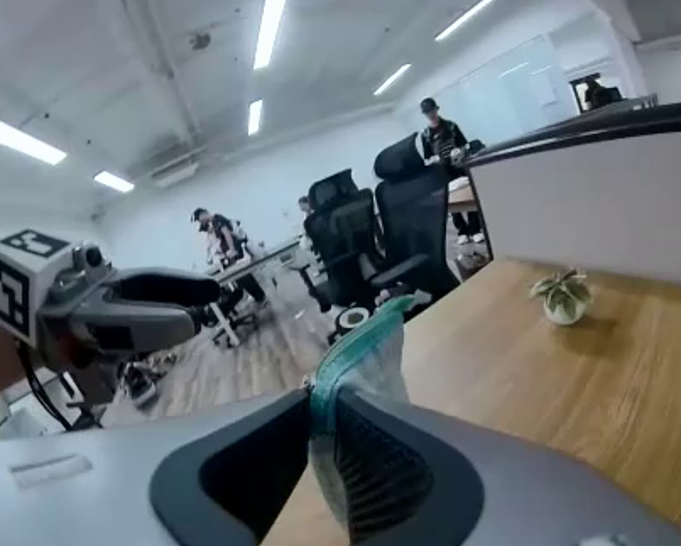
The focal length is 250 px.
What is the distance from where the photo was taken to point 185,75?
110.18 inches

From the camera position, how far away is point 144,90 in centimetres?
248.4

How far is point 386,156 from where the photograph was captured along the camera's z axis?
121.9cm

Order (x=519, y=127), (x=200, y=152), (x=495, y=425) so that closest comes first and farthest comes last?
(x=495, y=425)
(x=519, y=127)
(x=200, y=152)

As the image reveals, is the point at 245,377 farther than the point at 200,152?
No

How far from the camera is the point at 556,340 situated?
305 mm

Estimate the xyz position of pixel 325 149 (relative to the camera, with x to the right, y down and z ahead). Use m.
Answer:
(-0.341, -2.904, 5.643)

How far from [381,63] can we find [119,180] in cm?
595.8

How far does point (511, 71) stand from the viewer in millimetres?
3399

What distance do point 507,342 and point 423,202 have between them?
2.878 ft

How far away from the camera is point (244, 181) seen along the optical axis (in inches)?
207.12

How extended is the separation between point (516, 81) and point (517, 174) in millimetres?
5201

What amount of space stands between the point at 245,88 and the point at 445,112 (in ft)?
13.973

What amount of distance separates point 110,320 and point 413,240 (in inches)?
47.85

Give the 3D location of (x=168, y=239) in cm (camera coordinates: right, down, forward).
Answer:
(-374.8, -73.5, 487.2)

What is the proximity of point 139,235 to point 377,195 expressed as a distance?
5546 millimetres

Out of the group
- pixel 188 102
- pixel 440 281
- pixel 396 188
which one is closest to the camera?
pixel 440 281

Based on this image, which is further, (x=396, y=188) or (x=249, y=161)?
(x=249, y=161)

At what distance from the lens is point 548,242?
45.5cm

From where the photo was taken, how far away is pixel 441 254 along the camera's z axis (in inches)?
41.79

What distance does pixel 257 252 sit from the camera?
2.983m

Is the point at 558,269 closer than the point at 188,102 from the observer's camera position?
Yes

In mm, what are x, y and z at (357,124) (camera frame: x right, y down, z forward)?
(434, -3608, 5678)
